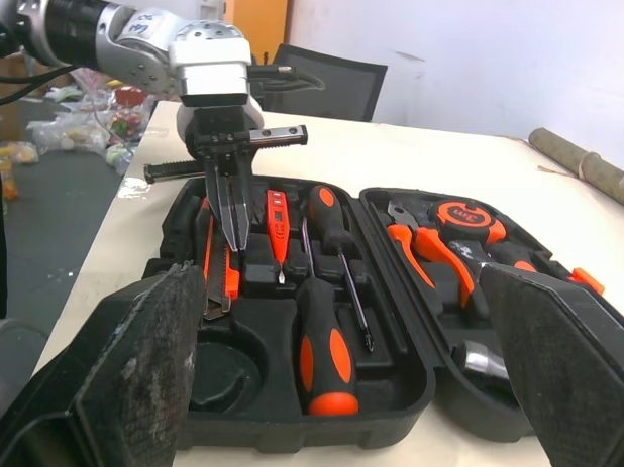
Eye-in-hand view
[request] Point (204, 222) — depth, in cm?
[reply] The camera is 28.1 centimeters from point (204, 222).
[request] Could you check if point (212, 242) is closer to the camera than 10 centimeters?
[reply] No.
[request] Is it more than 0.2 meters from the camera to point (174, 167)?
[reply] Yes.
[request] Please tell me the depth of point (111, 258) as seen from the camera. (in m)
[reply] It's 0.278 meters away.
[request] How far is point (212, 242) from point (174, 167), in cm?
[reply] Around 8.0 centimeters.
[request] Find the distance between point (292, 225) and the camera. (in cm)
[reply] 32.2 centimeters or so.
